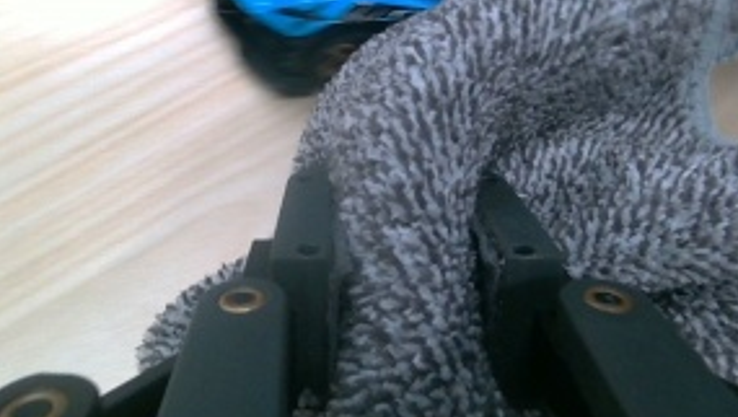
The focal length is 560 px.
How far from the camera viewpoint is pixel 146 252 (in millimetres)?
120

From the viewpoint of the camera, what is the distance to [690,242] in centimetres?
8.6

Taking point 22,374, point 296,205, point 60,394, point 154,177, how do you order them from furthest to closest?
1. point 154,177
2. point 22,374
3. point 296,205
4. point 60,394

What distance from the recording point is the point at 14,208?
11.8 centimetres

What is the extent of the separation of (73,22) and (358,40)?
0.077 meters

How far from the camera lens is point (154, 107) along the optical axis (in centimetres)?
13.6

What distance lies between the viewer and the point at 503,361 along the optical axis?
0.073 m

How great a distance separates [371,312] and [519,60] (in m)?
0.045

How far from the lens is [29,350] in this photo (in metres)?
0.107

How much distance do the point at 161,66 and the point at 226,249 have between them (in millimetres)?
54

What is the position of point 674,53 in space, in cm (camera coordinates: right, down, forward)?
(4.9, -2.5, 9.1)

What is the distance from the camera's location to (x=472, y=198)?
0.083 meters

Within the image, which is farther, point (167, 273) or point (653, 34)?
point (167, 273)

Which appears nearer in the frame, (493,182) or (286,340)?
(286,340)

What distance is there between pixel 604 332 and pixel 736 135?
142 mm

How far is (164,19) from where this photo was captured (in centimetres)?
14.8

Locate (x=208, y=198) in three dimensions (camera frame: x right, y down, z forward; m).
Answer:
(-0.037, -0.002, 0.129)

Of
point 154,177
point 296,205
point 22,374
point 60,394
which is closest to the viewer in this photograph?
point 60,394

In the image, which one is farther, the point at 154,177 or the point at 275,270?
the point at 154,177

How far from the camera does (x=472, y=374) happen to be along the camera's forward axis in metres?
0.072

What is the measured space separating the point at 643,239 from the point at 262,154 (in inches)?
3.37

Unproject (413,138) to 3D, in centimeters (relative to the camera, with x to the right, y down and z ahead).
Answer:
(0.6, -1.0, 8.1)
